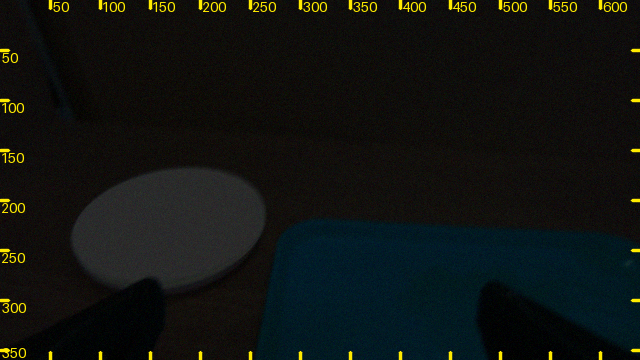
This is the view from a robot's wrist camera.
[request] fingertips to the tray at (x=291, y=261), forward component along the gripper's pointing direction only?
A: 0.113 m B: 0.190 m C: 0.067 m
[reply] B
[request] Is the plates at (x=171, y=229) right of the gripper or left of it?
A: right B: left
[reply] B
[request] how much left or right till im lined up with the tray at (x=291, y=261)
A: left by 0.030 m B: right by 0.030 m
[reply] A
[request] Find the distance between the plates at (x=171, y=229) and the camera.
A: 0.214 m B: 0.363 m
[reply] B
